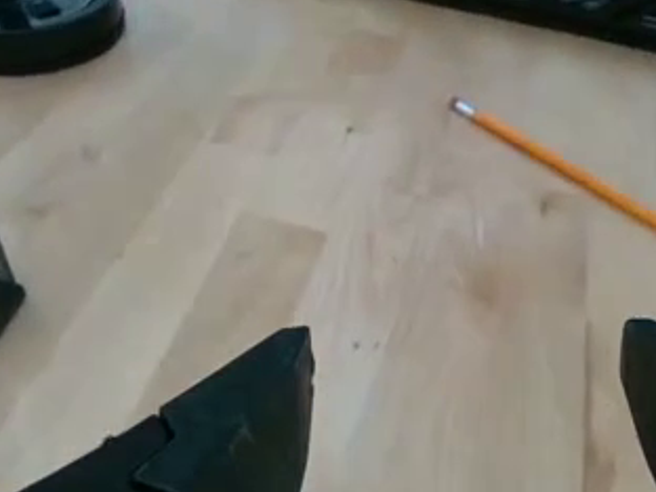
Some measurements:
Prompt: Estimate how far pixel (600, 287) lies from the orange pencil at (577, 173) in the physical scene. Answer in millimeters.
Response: 90 mm

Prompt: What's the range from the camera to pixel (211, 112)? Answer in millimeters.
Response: 437 mm

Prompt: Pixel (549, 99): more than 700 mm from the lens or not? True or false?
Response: false

